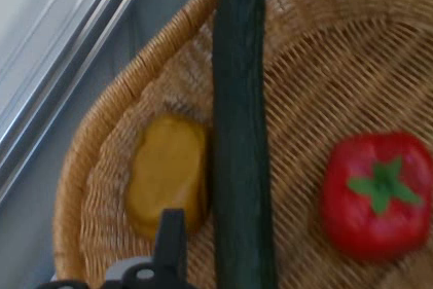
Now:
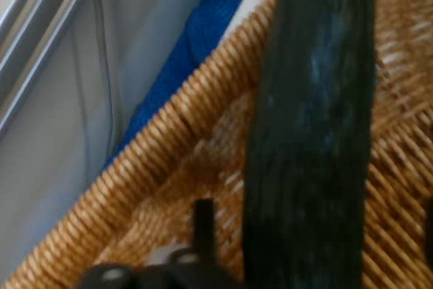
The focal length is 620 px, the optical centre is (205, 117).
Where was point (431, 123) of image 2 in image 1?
[308, 37]
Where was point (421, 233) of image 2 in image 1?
[302, 85]
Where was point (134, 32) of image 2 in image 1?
hidden
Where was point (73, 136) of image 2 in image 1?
hidden
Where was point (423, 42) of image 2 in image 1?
out of view
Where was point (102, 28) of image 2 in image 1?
[133, 50]
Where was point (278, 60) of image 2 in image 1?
out of view
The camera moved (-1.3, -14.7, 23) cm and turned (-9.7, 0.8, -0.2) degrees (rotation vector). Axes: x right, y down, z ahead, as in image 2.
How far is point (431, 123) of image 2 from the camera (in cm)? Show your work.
Same point in image 1: (308, 37)
Lens distortion: small
Corrected for the turn = (308, 37) rotated by (9.7, -0.8, 0.2) degrees = (303, -72)
Parallax in y = -72 - 123 = -195 px
Pixels from centre = -72 - 117 = -189 px
Depth = (focal length * move down - pixels from centre * move ahead) / parallax = (620 * (-14.7) - (-189) * 23) / (-195) = (-9114 - (-4347)) / (-195) = -4767 / (-195) = 24.4 cm
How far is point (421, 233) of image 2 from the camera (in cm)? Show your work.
Same point in image 1: (302, 85)
Lens distortion: small
Corrected for the turn = (302, 85) rotated by (9.7, -0.8, 0.2) degrees = (296, -22)
Parallax in y = -22 - 233 = -255 px
Pixels from centre = -22 - 117 = -139 px
Depth = (focal length * move down - pixels from centre * move ahead) / parallax = (620 * (-14.7) - (-139) * 23) / (-255) = (-9114 - (-3197)) / (-255) = -5917 / (-255) = 23.2 cm
